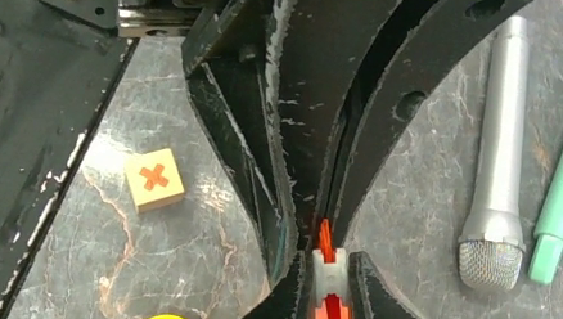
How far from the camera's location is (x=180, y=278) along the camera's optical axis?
1.211ft

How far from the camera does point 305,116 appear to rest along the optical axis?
122 mm

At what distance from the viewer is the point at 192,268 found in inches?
14.66

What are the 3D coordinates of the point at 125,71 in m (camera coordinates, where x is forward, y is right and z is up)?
(0.397, -0.105, 0.059)

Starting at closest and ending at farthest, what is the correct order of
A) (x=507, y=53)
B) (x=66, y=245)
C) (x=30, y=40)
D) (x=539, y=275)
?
(x=66, y=245), (x=30, y=40), (x=539, y=275), (x=507, y=53)

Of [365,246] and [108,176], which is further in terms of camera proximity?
[365,246]

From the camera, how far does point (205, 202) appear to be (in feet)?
1.265

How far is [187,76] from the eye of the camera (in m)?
0.172

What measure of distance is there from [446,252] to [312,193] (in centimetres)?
30.8

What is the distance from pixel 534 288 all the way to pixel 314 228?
35.1cm

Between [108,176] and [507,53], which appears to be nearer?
[108,176]

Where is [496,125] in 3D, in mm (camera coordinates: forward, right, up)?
(426, 170, 27)

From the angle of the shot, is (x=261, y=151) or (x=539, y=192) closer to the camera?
(x=261, y=151)

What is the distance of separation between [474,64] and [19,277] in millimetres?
376

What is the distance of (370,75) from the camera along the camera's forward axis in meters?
0.120

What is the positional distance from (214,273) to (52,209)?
10.9 centimetres

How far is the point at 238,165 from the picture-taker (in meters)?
0.175

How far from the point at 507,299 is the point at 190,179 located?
0.260m

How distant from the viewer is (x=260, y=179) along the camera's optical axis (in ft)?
0.544

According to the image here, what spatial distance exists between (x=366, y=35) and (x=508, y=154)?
350 millimetres

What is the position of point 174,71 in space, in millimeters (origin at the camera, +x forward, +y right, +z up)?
(404, -74, 61)

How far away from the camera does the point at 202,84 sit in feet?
0.570

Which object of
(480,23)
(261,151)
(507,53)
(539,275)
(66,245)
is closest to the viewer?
(480,23)
